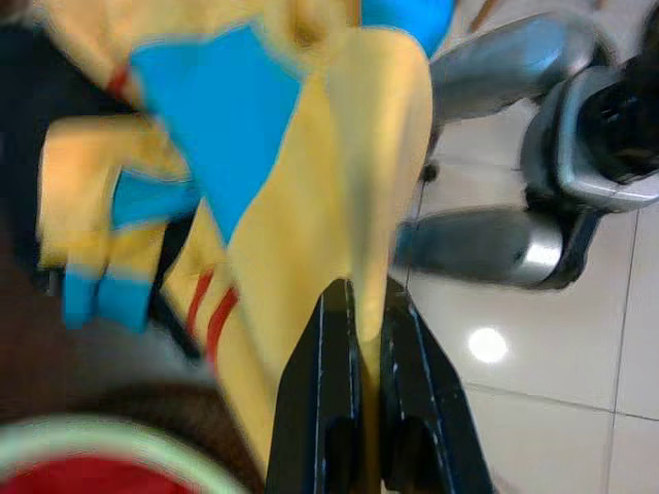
the spot at [280, 298] depth (from camera) = 11.7 centimeters.
the spot at [386, 179] z-depth = 8.3 centimeters.
Distance (the spot at [386, 179], the spot at [280, 298]) = 5.1 centimeters.
the spot at [28, 473] vs the spot at [392, 152] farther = The spot at [28, 473].
straight-line distance the spot at [28, 473] to the spot at [392, 152] = 31.5 centimeters.
